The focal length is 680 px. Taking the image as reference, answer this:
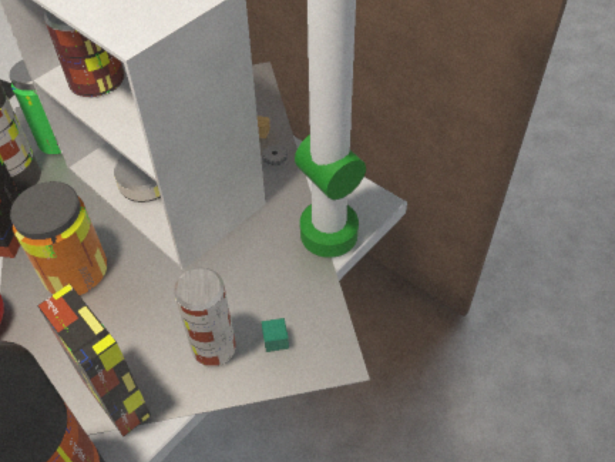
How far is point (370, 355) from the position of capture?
161.0 centimetres

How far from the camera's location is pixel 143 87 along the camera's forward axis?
2.102 feet

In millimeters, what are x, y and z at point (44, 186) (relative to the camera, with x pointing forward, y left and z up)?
(787, 316, 54)

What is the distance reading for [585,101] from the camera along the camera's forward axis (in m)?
2.121

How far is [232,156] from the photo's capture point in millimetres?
819

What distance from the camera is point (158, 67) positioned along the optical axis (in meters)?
0.642

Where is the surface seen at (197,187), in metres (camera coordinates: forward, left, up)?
(0.799, 0.132, 0.052)

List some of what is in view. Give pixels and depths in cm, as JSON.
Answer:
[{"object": "can", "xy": [205, 315], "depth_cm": 69.9}, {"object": "block", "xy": [275, 334], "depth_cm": 78.7}]

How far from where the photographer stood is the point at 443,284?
164.2 centimetres

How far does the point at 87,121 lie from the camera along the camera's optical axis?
801 mm

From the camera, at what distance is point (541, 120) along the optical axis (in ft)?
6.810

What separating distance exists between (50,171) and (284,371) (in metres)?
0.481
